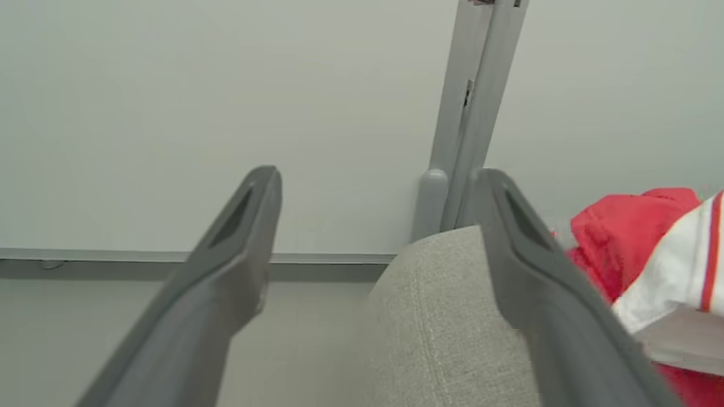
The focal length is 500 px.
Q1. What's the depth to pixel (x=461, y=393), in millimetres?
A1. ~299 mm.

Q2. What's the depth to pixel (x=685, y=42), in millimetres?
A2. ~621 mm.

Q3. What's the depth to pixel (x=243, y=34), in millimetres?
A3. ~582 mm.

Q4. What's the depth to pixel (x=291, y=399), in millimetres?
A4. ~664 mm.

